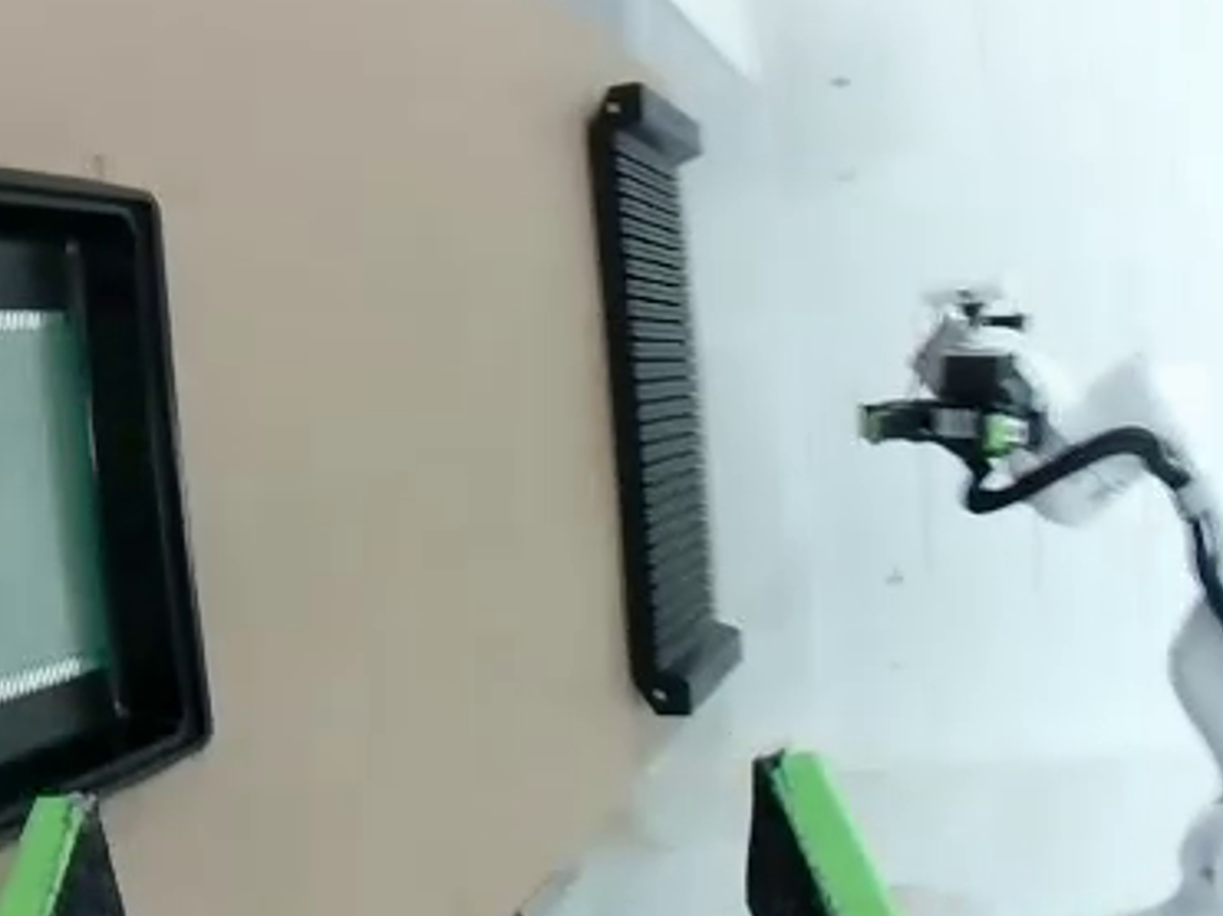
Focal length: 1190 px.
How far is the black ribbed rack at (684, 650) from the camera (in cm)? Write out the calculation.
True span ≈ 46.5 cm
Edge pixels: (640, 88), (689, 709)
Apparent span = √((689 − 640)² + (709 − 88)²) = 623 px
Depth = focal length × true span ÷ apparent span = 1190 × 46.5 ÷ 623 = 88.8 cm
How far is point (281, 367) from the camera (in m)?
0.490
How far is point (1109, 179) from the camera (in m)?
1.768
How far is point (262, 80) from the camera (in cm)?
48.7
